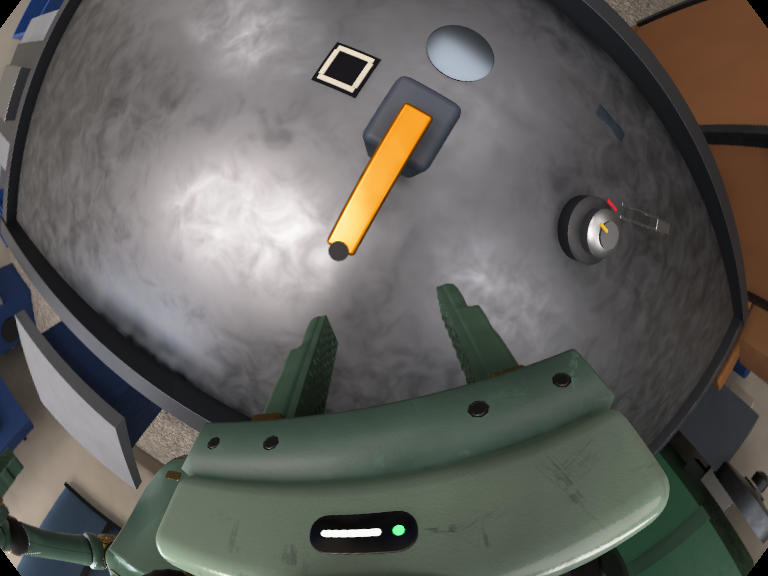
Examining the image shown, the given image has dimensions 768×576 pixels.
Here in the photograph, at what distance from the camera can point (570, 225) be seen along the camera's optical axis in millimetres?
338

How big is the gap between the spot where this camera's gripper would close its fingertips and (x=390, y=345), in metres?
0.285

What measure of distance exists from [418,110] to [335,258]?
144 millimetres

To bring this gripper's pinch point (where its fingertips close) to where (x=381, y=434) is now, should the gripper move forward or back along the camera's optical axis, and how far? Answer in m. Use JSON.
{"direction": "back", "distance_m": 0.097}

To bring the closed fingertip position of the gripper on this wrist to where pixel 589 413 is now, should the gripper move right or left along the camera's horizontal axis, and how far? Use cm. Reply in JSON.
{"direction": "right", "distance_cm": 4.2}

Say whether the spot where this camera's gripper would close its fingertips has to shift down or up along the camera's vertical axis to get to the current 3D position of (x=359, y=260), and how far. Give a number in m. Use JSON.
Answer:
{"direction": "up", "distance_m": 0.053}

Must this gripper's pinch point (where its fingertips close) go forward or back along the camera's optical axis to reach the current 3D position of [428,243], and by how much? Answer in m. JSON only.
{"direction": "forward", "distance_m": 0.224}

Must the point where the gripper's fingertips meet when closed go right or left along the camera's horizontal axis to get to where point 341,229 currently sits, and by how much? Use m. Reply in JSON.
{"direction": "left", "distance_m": 0.036}

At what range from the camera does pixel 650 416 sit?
1.870ft

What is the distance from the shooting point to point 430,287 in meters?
0.397

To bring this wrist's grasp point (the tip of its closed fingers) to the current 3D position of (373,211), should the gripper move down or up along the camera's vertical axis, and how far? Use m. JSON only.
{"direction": "up", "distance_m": 0.079}

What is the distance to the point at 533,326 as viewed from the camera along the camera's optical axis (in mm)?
424

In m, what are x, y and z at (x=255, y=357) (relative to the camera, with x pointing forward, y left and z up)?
(0.432, 0.219, -0.119)

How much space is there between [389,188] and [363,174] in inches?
0.95

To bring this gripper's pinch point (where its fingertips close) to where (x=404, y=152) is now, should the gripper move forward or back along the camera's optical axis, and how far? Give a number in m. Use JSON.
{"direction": "forward", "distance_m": 0.054}

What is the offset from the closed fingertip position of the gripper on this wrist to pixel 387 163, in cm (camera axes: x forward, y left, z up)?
(5.8, -0.2, 11.6)

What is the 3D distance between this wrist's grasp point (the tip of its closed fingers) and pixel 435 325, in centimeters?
28.0

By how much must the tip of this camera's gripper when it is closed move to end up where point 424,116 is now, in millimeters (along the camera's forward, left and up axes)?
(42, -32, 153)

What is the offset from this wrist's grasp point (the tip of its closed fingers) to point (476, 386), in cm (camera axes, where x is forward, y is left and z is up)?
(-9.2, -2.1, -0.7)
